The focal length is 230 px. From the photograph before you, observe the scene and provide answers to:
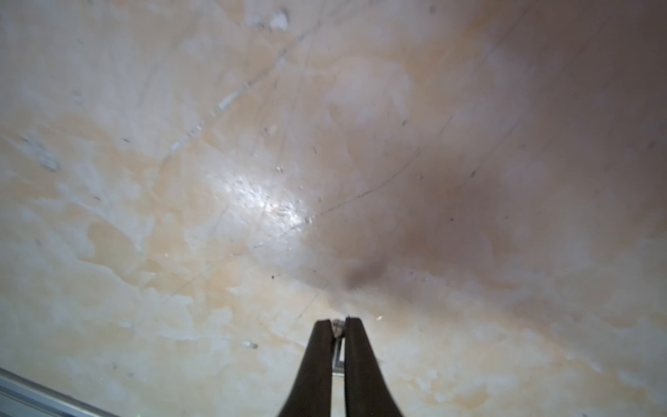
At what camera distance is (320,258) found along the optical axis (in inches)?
4.29

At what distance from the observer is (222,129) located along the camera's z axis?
0.308 feet

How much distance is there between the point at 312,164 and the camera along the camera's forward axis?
0.096 metres

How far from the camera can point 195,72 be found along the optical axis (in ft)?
0.288

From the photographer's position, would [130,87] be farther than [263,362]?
No

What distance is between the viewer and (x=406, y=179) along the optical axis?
9.5cm

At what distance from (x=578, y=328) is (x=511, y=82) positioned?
113mm

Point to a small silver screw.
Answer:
[338,325]

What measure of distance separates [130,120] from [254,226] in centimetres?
6.3

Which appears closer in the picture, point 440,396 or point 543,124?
point 543,124

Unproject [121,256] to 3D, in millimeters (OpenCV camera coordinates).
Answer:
(-107, 24, 116)

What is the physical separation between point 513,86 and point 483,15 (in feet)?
0.080

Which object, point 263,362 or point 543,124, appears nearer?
point 543,124

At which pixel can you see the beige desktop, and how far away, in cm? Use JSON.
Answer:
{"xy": [181, 253], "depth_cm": 11.3}

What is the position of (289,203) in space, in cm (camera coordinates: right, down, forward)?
(-2.0, -0.1, 10.2)

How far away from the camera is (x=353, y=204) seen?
10.0 cm

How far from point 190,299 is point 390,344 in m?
0.107

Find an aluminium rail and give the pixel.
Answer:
[35, 393]

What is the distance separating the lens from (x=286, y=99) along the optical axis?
3.49 inches

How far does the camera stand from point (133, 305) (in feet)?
0.413
